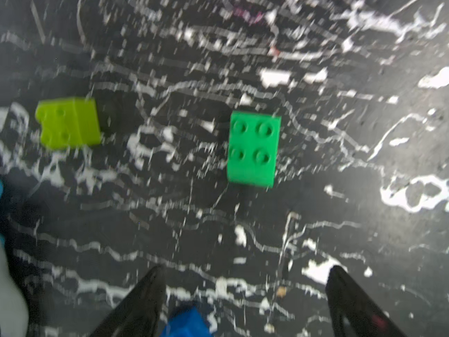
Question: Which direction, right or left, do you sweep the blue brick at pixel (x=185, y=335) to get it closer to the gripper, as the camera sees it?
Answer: right

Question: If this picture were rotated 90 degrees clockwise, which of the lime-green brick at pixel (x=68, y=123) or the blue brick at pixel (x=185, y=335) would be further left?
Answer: the blue brick

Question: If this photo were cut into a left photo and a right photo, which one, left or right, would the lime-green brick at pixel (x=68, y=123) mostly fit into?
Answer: left

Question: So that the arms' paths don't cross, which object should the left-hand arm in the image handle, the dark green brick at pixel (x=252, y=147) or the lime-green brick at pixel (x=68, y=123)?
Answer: the lime-green brick

